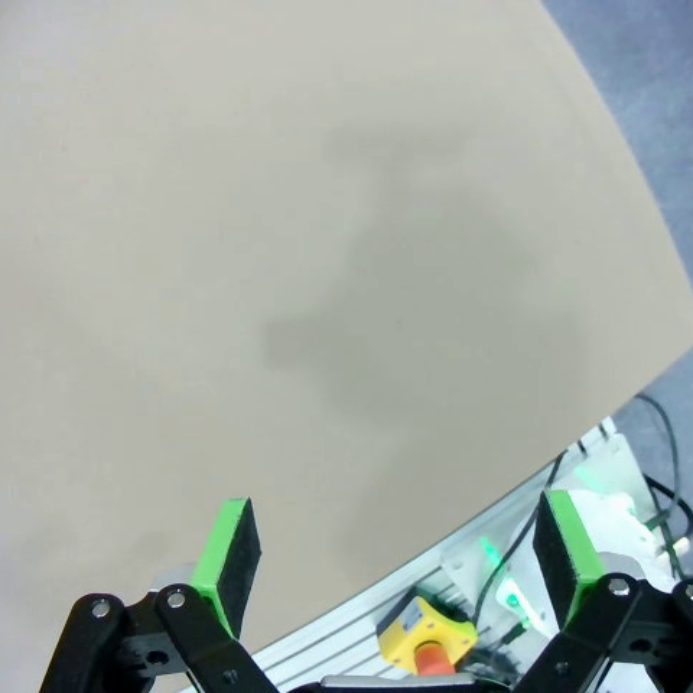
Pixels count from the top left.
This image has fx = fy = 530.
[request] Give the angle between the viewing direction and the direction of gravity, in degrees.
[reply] around 12°
